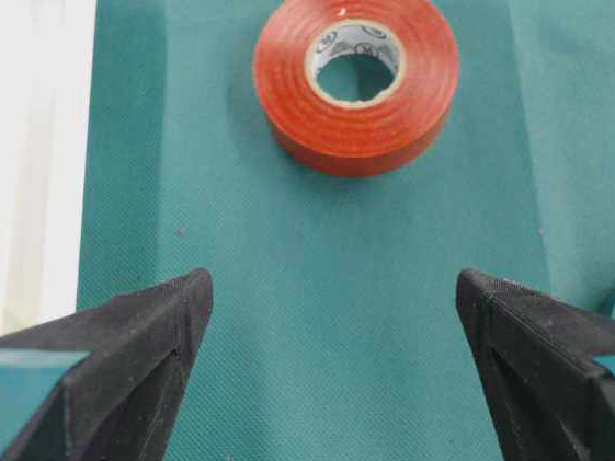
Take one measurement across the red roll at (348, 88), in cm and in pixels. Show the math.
Physical size ~ 7.0 cm
Opposite edges: (257, 88), (455, 88)
Size in pixels = 455 - 257 = 198 px
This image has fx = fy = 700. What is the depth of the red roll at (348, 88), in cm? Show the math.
Depth = focal length * physical size / size in pixels = 700 * 7.0 / 198 = 24.7 cm
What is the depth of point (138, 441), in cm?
13.1
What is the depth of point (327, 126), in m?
0.24
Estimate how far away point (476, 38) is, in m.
0.27
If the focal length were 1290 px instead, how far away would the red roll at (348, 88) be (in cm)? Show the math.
Depth = focal length * physical size / size in pixels = 1290 * 7.0 / 198 = 45.6 cm
